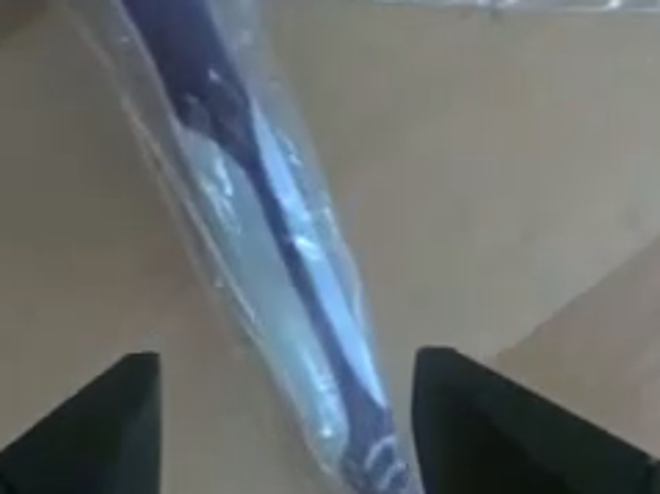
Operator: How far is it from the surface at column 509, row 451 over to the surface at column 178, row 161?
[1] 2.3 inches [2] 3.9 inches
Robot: 1
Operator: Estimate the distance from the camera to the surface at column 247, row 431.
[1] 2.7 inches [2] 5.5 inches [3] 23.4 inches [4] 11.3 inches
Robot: 2
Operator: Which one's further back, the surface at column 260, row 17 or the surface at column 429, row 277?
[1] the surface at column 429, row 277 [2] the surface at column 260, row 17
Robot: 1
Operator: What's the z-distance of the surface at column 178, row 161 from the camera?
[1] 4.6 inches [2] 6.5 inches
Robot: 1
